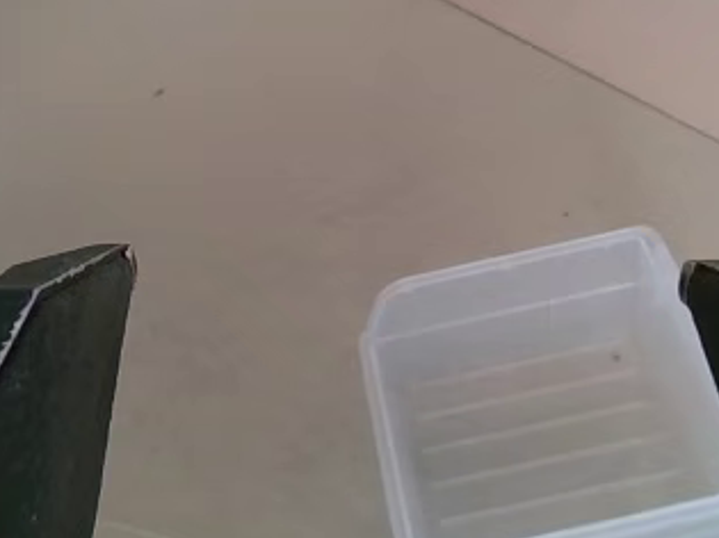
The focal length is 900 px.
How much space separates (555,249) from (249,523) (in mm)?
146

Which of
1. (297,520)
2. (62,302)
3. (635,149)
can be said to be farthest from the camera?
(635,149)

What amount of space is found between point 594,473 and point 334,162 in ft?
0.62

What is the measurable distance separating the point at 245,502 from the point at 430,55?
0.833 ft

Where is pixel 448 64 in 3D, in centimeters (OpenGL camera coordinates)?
(4.5, 10.5, -45.5)

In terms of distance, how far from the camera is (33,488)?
0.07 m

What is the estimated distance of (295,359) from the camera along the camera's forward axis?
1.140ft

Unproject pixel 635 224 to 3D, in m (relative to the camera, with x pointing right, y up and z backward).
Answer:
(0.111, 0.018, -0.365)

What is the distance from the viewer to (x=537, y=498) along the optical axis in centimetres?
29.6

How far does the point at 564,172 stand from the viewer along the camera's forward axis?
39.1cm

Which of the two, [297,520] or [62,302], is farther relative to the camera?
[297,520]

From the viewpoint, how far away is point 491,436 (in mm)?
313

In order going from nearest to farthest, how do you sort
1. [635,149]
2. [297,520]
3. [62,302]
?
[62,302] → [297,520] → [635,149]

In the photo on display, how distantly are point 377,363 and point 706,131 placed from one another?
18.5cm

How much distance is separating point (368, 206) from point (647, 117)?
13.4cm

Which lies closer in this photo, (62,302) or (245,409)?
(62,302)

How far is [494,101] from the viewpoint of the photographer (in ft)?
1.42

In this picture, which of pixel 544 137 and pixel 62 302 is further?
pixel 544 137

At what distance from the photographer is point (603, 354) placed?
1.075 feet

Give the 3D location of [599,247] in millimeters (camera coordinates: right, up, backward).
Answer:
(89, 9, -338)

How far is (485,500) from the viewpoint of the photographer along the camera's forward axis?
29.9cm

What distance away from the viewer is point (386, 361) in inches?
13.31

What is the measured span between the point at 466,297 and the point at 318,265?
0.07 metres
